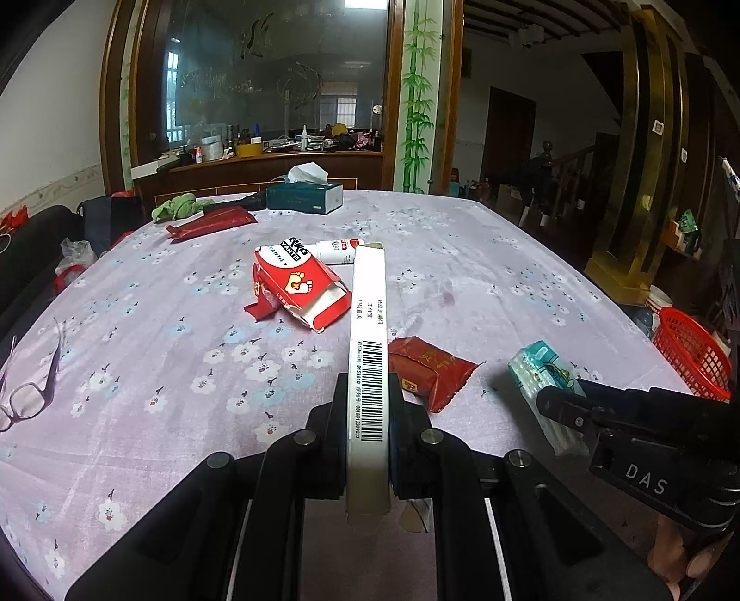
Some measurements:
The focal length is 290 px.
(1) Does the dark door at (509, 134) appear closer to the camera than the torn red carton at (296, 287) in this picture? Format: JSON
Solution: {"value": false}
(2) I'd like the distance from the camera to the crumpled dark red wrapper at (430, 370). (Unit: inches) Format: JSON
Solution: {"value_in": 6.8}
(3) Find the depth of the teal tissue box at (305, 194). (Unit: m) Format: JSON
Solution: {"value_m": 0.528}
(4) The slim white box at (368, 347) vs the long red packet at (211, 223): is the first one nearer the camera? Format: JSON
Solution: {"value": true}
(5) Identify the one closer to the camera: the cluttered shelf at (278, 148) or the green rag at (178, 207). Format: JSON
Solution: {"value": "green rag"}
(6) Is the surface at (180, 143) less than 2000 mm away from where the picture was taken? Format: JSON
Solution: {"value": true}
